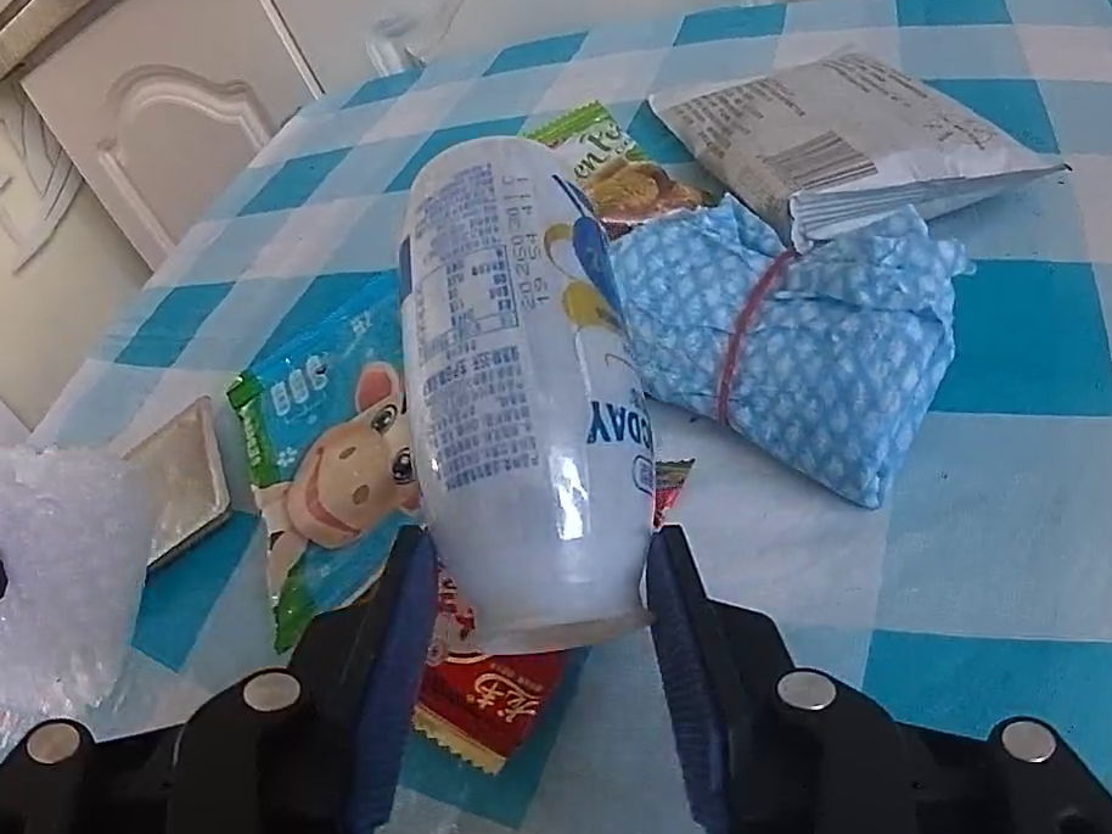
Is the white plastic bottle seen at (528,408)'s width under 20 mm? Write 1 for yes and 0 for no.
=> 0
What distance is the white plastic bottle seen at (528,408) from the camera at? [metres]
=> Close to 0.113 m.
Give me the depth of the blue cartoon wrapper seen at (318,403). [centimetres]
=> Approximately 22.0 cm.
